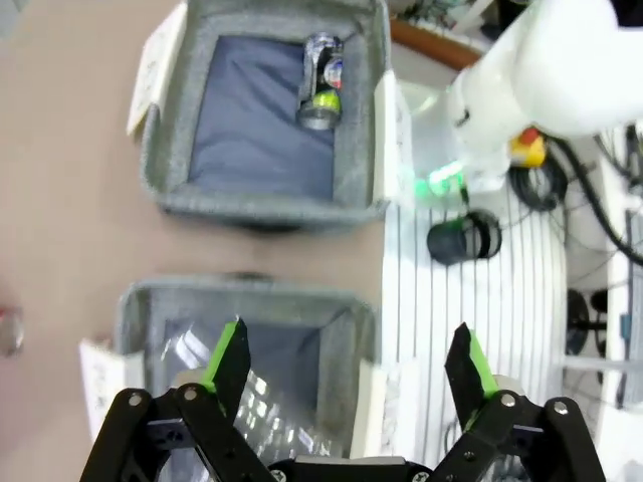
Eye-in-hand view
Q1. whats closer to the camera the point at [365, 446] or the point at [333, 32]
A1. point at [365, 446]

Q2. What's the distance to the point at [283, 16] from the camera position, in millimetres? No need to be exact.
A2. 398

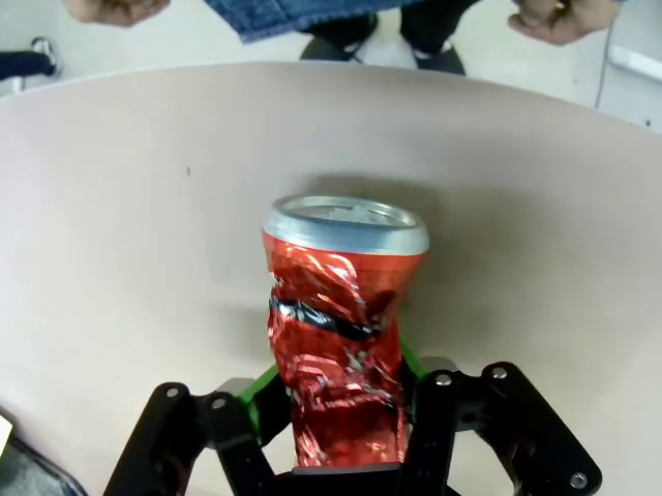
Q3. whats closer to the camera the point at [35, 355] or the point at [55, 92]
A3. point at [55, 92]

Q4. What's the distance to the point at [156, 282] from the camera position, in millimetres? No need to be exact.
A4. 175

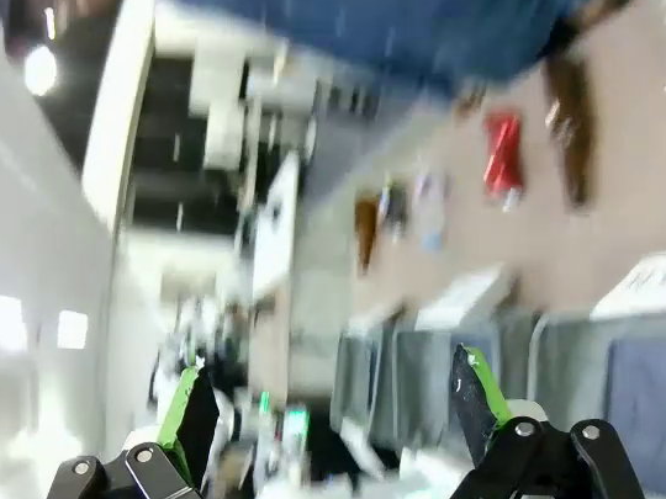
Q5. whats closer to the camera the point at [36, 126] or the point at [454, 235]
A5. point at [454, 235]

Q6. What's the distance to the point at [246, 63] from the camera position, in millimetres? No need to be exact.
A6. 5396

